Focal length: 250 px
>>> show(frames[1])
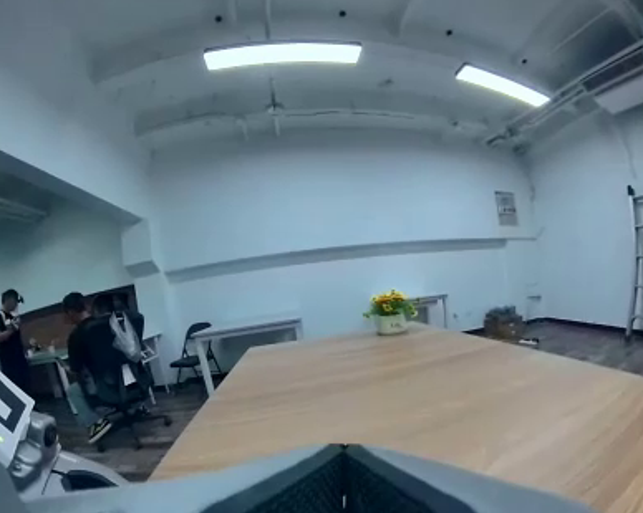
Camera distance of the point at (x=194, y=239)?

9.6 feet

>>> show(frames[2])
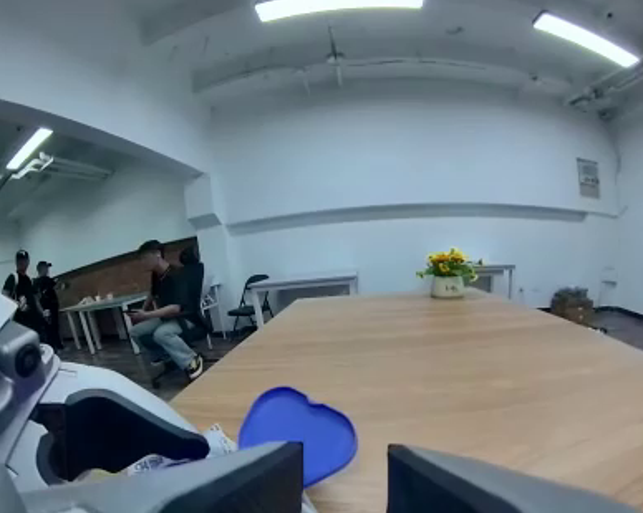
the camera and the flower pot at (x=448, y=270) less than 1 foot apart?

no

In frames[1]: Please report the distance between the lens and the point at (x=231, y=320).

9.5 feet

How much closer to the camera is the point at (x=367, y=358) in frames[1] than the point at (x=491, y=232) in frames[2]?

6.8 feet

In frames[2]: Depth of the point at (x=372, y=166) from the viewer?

9.4 feet

